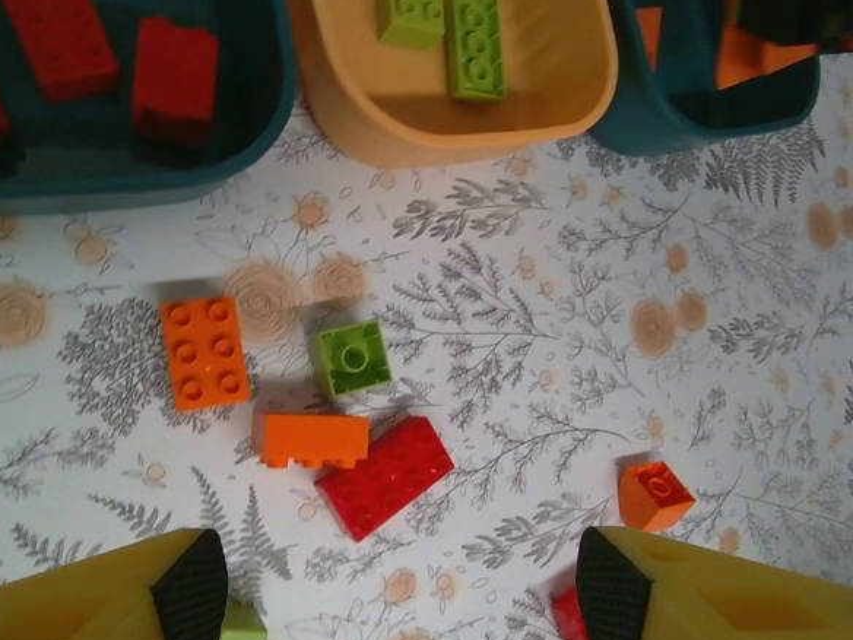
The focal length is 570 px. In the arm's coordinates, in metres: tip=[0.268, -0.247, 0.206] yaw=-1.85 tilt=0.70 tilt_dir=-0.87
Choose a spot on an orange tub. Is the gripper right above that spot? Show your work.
Orange tub: at (380, 114)
Going straight down, the gripper lands at: (228, 464)
Error right in the image ≈ 0.049 m
Error up in the image ≈ 0.147 m
Image right, in the arm's axes = (cos(yaw), sin(yaw)) = (cos(-1.85), sin(-1.85)) = (-0.276, -0.961)
Image up, in the arm's axes = (-sin(yaw), cos(yaw)) = (0.961, -0.276)
Move = error right × image right + error up × image up = 0.049 × (-0.276, -0.961) + 0.147 × (0.961, -0.276) = (0.128, -0.088) m
Goal = tip + move = (0.268, -0.247) + (0.128, -0.088) = (0.396, -0.335) m
Length of the move = √(0.128² + (-0.088)²) = 0.155 m
Lined up (within 0.02 m)? 0.155 ≥ 0.02, so no
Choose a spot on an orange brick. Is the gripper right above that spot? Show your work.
Orange brick: at (202, 326)
Going straight down, the gripper lands at: (228, 464)
Error right in the image ≈ -0.016 m
Error up in the image ≈ 0.062 m
Image right, in the arm's axes = (cos(yaw), sin(yaw)) = (cos(-1.85), sin(-1.85)) = (-0.276, -0.961)
Image up, in the arm's axes = (-sin(yaw), cos(yaw)) = (0.961, -0.276)
Move = error right × image right + error up × image up = -0.016 × (-0.276, -0.961) + 0.062 × (0.961, -0.276) = (0.064, -0.002) m
Goal = tip + move = (0.268, -0.247) + (0.064, -0.002) = (0.332, -0.249) m
Length of the move = √(0.064² + (-0.002)²) = 0.064 m
Lined up (within 0.02 m)? 0.064 ≥ 0.02, so no
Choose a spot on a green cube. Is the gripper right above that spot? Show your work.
Green cube: at (409, 16)
Going straight down, the gripper lands at: (228, 464)
Error right in the image ≈ 0.083 m
Error up in the image ≈ 0.228 m
Image right, in the arm's axes = (cos(yaw), sin(yaw)) = (cos(-1.85), sin(-1.85)) = (-0.276, -0.961)
Image up, in the arm's axes = (-sin(yaw), cos(yaw)) = (0.961, -0.276)
Move = error right × image right + error up × image up = 0.083 × (-0.276, -0.961) + 0.228 × (0.961, -0.276) = (0.196, -0.143) m
Goal = tip + move = (0.268, -0.247) + (0.196, -0.143) = (0.464, -0.390) m
Length of the move = √(0.196² + (-0.143)²) = 0.243 m
Lined up (within 0.02 m)? 0.243 ≥ 0.02, so no
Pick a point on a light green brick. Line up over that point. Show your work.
Light green brick: at (475, 44)
Going straight down, the gripper lands at: (228, 464)
Error right in the image ≈ 0.133 m
Error up in the image ≈ 0.234 m
Image right, in the arm's axes = (cos(yaw), sin(yaw)) = (cos(-1.85), sin(-1.85)) = (-0.276, -0.961)
Image up, in the arm's axes = (-sin(yaw), cos(yaw)) = (0.961, -0.276)
Move = error right × image right + error up × image up = 0.133 × (-0.276, -0.961) + 0.234 × (0.961, -0.276) = (0.188, -0.192) m
Goal = tip + move = (0.268, -0.247) + (0.188, -0.192) = (0.456, -0.439) m
Length of the move = √(0.188² + (-0.192)²) = 0.269 m
Lined up to begin with (within 0.02 m)? 0.269 ≥ 0.02, so no
